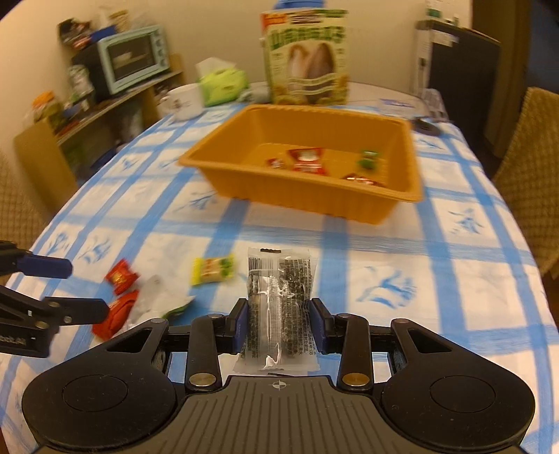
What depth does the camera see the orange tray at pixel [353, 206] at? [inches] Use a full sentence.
The distance from the camera to the orange tray at pixel [353, 206] is 10.5 inches.
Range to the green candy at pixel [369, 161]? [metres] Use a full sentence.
From the lens, the green candy at pixel [369, 161] is about 0.350 metres away.
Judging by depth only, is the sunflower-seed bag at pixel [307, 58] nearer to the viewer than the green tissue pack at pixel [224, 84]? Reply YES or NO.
YES
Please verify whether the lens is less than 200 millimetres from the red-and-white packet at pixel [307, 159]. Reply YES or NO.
NO
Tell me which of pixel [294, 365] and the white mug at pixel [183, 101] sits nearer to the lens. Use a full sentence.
Between pixel [294, 365] and the white mug at pixel [183, 101], the one closer to the camera is pixel [294, 365].
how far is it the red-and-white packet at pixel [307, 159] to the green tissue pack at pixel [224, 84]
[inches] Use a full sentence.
distance from the red-and-white packet at pixel [307, 159] to the green tissue pack at pixel [224, 84] is roughly 19.0 inches
